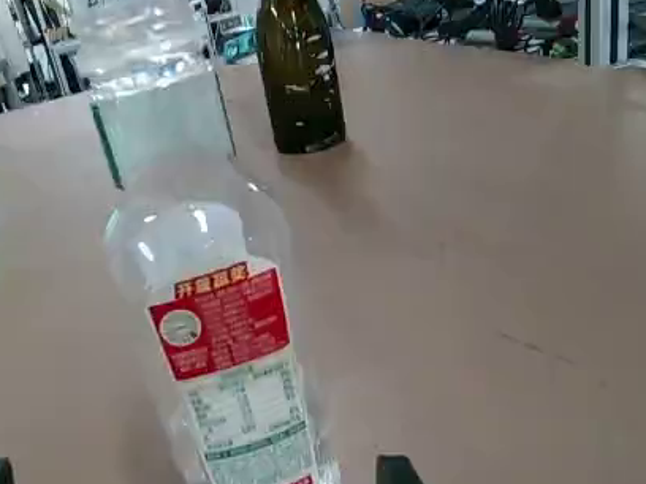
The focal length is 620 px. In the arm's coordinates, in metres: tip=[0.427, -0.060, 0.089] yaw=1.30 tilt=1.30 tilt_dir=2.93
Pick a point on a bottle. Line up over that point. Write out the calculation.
Bottle: pixel (243, 385)
Going straight down, the gripper lands: below the picture
Gap right in the picture ≈ 0.010 m
Gap up in the picture ≈ 0.039 m
Picture right, in the arm's axes = (cos(yaw), sin(yaw)) = (cos(1.30), sin(1.30)) = (0.267, 0.964)
Picture up, in the arm's axes = (-sin(yaw), cos(yaw)) = (-0.964, 0.267)
Move = gap right × picture right + gap up × picture up = 0.010 × (0.267, 0.964) + 0.039 × (-0.964, 0.267) = (-0.035, 0.020) m
Target = tip + move = (0.427, -0.060) + (-0.035, 0.020) = (0.392, -0.040) m
Distance to move = √((-0.035)² + 0.020²) = 0.040 m
Lined up to begin with (within 0.02 m)? 0.040 ≥ 0.02, so no
